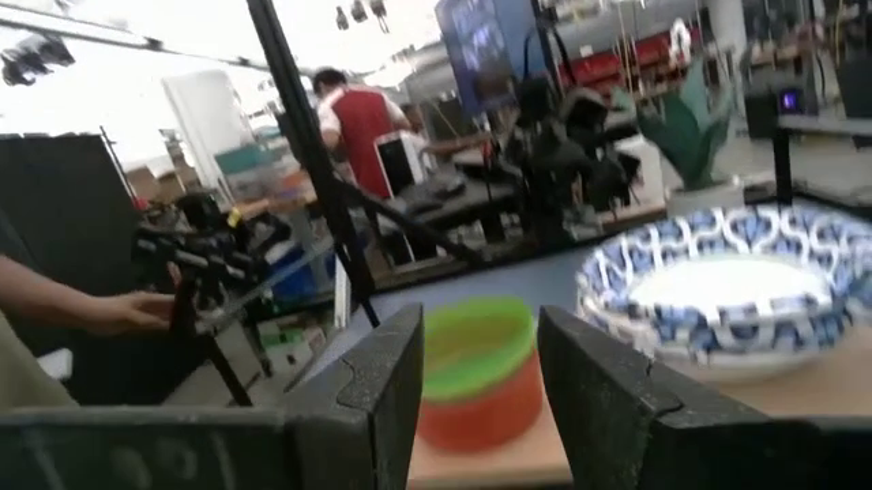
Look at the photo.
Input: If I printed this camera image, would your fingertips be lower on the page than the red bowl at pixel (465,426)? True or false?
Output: False.
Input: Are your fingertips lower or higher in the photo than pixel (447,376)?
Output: In the photo, the fingertips appear higher than pixel (447,376).
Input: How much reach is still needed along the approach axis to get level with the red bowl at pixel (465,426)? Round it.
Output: Looks like 14 cm.
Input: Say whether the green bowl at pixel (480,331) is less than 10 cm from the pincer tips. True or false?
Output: False.
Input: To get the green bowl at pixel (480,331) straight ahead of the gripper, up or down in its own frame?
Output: Go down.
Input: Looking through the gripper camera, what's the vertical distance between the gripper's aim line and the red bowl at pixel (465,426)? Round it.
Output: That's 16 cm down, gripper frame.
